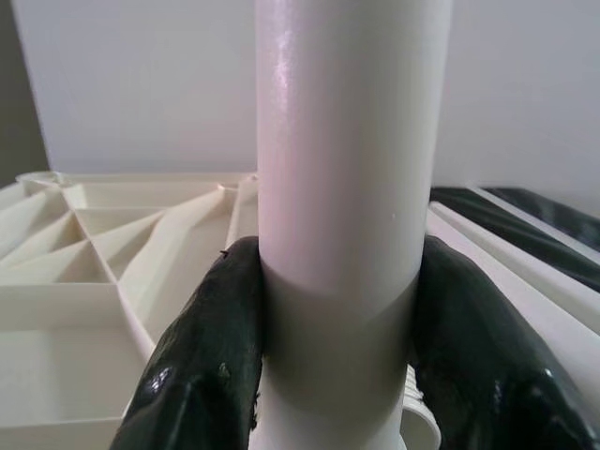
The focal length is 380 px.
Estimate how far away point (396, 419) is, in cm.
8.5
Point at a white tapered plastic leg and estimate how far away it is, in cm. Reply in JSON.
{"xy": [351, 69], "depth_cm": 6.0}
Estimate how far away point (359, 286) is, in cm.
6.9
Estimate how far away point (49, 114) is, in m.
0.531
